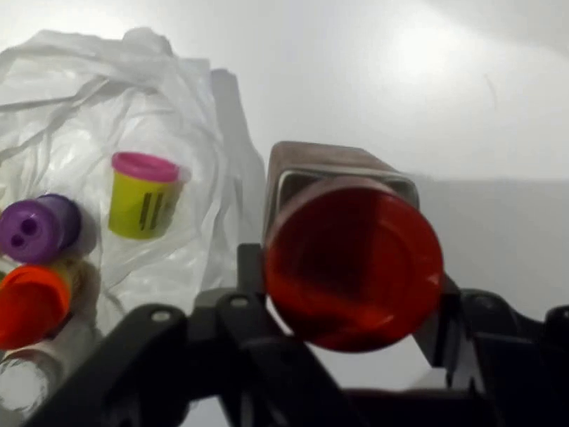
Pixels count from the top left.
Input: How far is the spot at (423, 178) from where the picture was taken?
Output: 42.1 cm
Input: Find out if the spot at (460, 195) is farther than 33 cm from the camera
Output: yes
Input: Tell me the distance between the spot at (503, 323) and the spot at (83, 293).
Output: 35.8 cm
Input: Tell me the distance from the viewpoint to the spot at (83, 293).
Output: 40.8 cm
